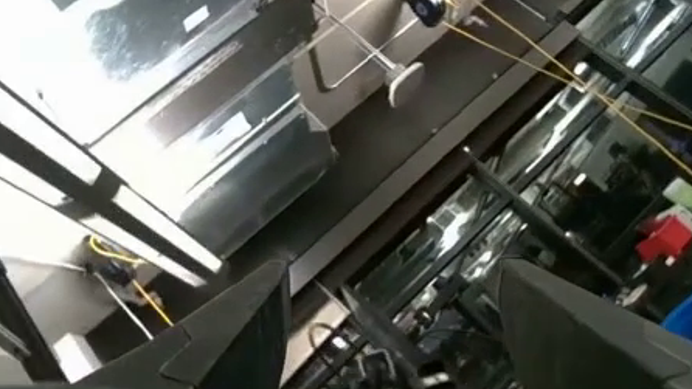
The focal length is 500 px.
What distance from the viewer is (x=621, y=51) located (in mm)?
4454

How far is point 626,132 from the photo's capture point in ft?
13.99

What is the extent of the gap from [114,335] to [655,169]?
180.89 inches

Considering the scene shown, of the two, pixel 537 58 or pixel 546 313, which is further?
pixel 537 58

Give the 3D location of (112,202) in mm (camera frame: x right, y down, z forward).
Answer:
(-819, 27, 1779)

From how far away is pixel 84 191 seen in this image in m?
1.65

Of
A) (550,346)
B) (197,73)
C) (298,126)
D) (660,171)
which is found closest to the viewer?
(550,346)

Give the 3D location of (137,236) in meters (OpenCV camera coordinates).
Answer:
(-0.843, 0.169, 2.050)

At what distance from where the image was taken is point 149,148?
251.4cm

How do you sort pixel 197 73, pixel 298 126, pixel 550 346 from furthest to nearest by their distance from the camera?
pixel 298 126 > pixel 197 73 > pixel 550 346

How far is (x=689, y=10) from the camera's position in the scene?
4466 millimetres

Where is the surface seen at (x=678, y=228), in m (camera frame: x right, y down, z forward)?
(1.570, 0.160, 2.344)

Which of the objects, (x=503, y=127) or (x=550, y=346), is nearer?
(x=550, y=346)

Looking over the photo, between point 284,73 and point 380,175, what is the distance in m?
1.69

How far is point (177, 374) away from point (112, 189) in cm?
187.6

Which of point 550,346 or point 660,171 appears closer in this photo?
point 550,346

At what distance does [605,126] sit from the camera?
4.33 meters

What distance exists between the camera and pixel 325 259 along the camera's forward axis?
4096mm

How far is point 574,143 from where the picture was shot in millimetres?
4320

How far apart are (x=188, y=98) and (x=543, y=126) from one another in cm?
321.9

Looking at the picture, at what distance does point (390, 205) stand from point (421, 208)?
0.26m

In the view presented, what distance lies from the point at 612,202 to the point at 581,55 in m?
1.39

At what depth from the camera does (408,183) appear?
4235 mm
